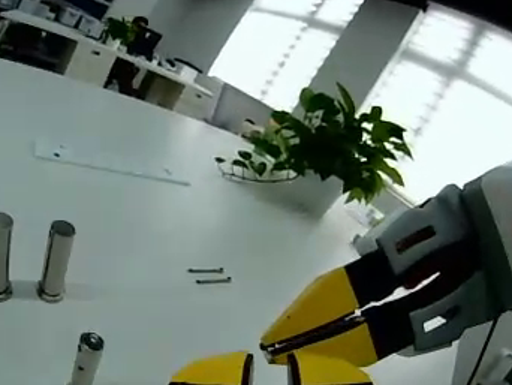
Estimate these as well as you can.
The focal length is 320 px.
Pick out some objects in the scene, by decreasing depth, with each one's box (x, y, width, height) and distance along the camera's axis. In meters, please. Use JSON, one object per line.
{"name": "white storage box", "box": [58, 7, 24, 20], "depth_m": 3.456}
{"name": "black computer monitor", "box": [127, 27, 35, 33], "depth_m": 3.196}
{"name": "green potted plant", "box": [216, 82, 196, 131], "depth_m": 0.812}
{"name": "metal cylinder", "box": [37, 220, 38, 83], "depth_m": 0.200}

